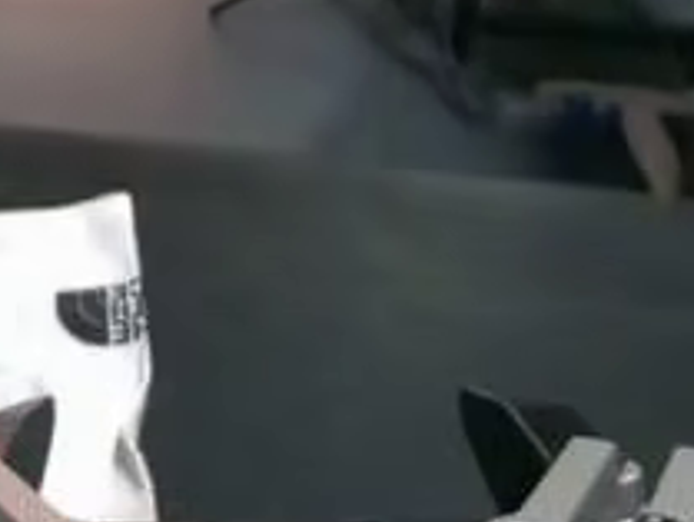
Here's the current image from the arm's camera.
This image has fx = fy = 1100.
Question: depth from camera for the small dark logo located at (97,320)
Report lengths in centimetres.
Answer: The small dark logo located at (97,320) sits about 33cm away.

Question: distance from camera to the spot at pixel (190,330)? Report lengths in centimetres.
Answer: It's about 33cm away.

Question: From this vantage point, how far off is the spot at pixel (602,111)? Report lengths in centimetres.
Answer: The depth is 208cm.

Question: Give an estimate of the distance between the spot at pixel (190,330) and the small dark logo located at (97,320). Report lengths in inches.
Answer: I'd say 1in.

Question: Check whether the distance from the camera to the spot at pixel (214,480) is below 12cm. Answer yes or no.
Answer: No.

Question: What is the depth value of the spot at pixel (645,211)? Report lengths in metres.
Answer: Roughly 0.41m.

